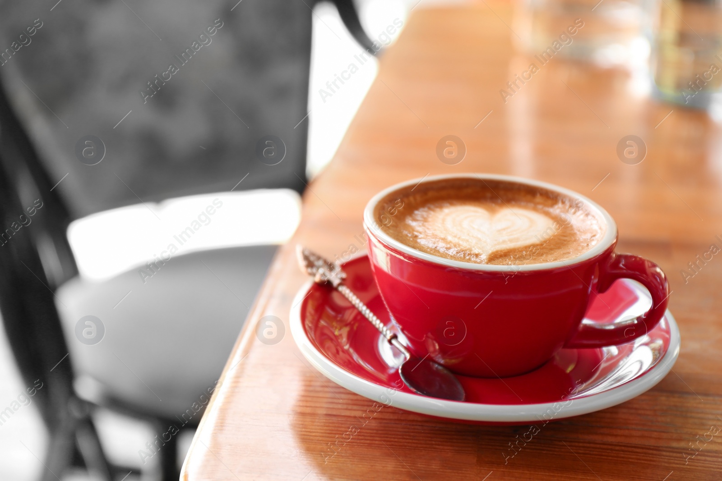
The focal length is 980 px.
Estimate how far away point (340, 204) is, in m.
0.552
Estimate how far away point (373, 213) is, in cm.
41.2
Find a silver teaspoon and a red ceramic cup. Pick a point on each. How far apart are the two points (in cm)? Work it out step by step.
Silver teaspoon: pixel (412, 365), depth ≈ 39.4 cm
Red ceramic cup: pixel (505, 297), depth ≈ 36.8 cm
Gap across the image ≈ 4.4 cm
Depth gap = 39.4 - 36.8 = 2.6 cm
Distance = sqrt(gap across the image^2 + depth gap^2) = sqrt(4.4^2 + 2.6^2) = 5.1 cm
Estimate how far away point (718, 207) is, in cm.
56.2
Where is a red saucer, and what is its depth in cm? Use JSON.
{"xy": [483, 396], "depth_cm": 38.1}
